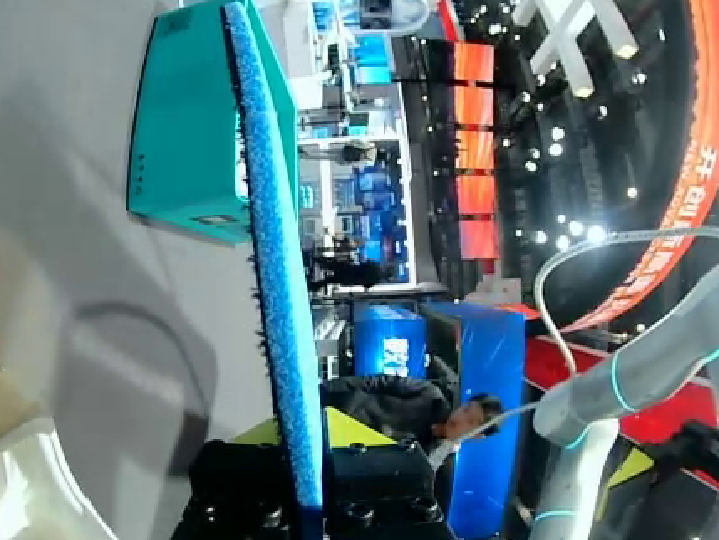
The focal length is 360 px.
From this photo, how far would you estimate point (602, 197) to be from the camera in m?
4.260

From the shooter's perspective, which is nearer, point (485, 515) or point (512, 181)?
point (485, 515)

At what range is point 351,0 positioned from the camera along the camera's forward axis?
4.535 m

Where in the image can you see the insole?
[275, 250]

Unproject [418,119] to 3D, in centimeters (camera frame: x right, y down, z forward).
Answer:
(117.7, -291.1, 642.2)

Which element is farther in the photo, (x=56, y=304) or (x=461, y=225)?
(x=461, y=225)

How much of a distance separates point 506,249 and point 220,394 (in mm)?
6543

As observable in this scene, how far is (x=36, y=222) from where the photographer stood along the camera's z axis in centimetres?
19.7

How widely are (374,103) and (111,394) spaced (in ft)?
22.905

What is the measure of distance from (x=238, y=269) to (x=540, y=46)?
21.410ft

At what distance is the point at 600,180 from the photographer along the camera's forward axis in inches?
167.50

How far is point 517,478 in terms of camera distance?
205.31 inches

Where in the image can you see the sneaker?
[7, 492]

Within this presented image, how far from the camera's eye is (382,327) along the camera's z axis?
264.2 cm

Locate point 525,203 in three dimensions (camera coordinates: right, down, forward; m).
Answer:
(3.150, -1.256, 6.124)

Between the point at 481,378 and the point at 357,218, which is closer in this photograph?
the point at 481,378

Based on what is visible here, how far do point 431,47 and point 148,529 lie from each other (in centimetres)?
789.2

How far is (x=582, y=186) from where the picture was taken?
15.277 ft

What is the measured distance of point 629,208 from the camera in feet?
12.379
